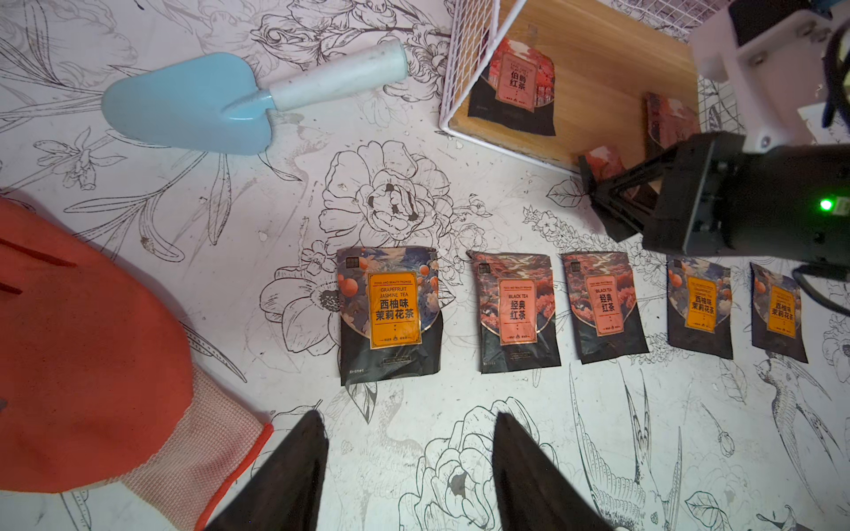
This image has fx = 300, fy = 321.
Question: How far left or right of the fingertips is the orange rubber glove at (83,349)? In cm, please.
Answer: left: 18.1 cm

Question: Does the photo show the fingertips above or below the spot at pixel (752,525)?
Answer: above

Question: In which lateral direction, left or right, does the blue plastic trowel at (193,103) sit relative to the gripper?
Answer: left

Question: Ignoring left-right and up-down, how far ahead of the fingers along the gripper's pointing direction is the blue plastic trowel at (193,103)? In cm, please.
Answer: 16.3 cm

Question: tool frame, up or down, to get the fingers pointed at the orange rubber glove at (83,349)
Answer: down

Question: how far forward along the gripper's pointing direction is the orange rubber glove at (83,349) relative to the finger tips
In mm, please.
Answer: 63 mm

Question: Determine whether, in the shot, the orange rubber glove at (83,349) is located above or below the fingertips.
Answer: above

